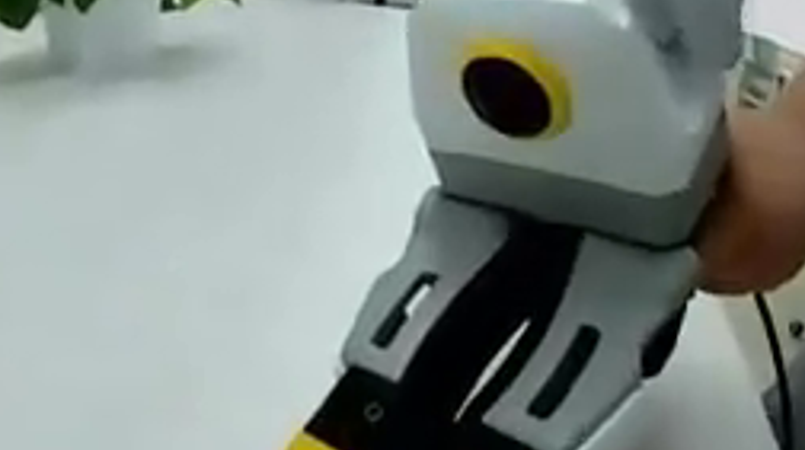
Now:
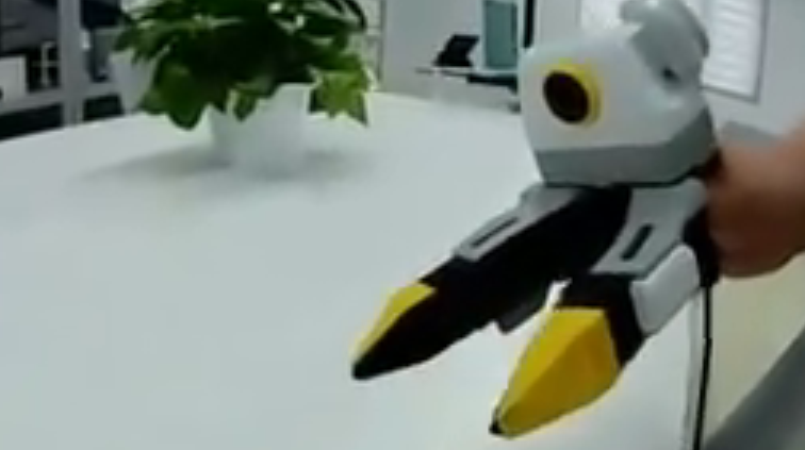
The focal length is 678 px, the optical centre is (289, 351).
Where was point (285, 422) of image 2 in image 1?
[229, 422]
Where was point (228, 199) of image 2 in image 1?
[74, 104]
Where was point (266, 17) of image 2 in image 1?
out of view
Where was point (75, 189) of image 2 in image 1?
out of view
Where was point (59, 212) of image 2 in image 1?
out of view
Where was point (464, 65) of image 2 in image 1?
out of view
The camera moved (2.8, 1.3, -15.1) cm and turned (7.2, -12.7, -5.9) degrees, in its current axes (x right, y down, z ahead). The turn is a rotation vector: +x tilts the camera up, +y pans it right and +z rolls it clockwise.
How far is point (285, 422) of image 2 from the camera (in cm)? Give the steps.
In image 1: (229, 422)
Lens distortion: small
Without the rotation = (229, 422) rotated by (-7.2, 12.7, 5.9) degrees = (369, 511)
Parallax in y = 511 − 422 = 89 px
Pixels from centre = 511 − 351 = 160 px
Depth = (focal length × move down − pixels from centre × move ahead) ÷ parallax = (678 × 1.3 − 160 × (-15.1)) ÷ 89 = (881.4 − (-2416)) ÷ 89 = 3297.4 ÷ 89 = 37.0 cm
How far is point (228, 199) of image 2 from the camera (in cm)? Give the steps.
In image 1: (74, 104)
Lens distortion: too large to triangulate
Depth by eye ≈ 78.9 cm
